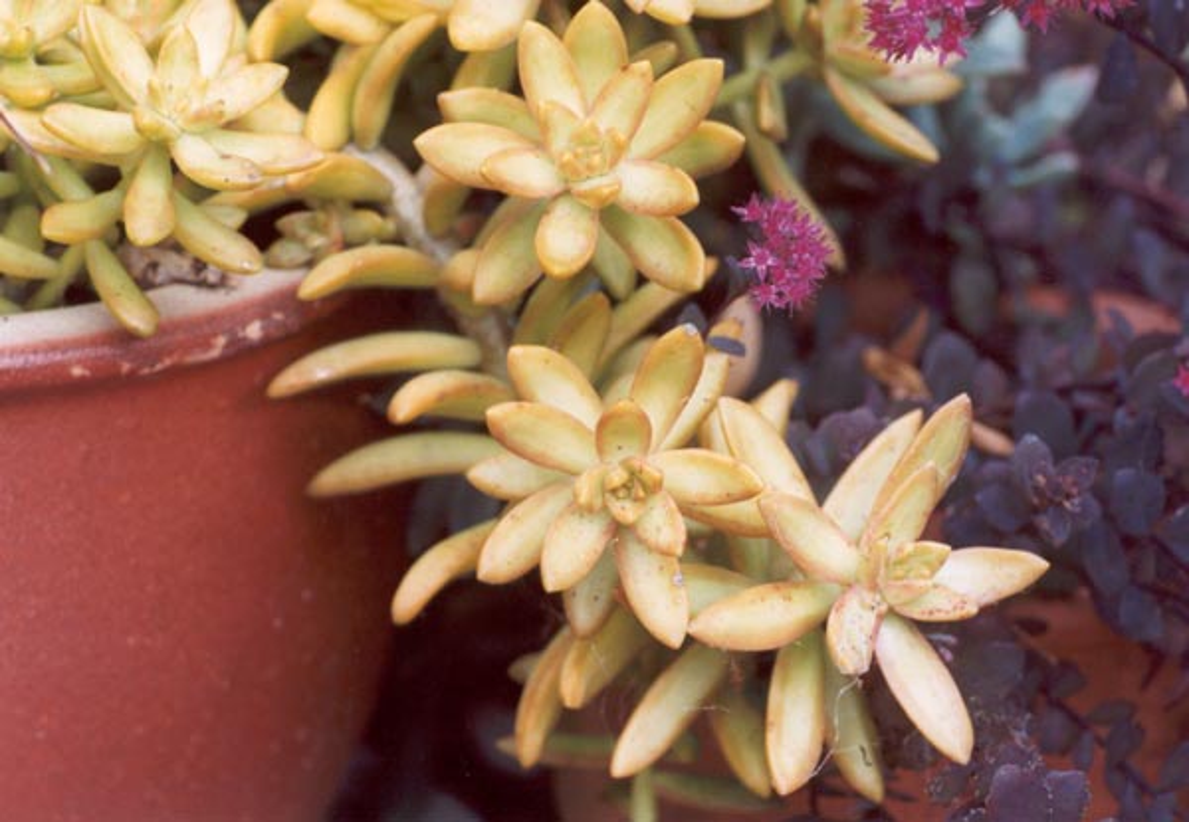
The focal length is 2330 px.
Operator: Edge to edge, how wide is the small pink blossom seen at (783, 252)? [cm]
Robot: Roughly 1.6 cm.
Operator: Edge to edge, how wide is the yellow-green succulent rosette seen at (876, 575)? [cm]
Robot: Roughly 6.4 cm.
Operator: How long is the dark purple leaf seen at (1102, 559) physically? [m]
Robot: Roughly 0.014 m at its longest.
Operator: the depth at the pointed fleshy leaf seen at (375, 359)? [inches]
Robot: The pointed fleshy leaf seen at (375, 359) sits about 17.5 in away.
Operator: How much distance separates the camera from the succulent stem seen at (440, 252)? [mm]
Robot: I'd say 464 mm.
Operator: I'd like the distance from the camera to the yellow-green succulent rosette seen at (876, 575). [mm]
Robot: Roughly 408 mm.
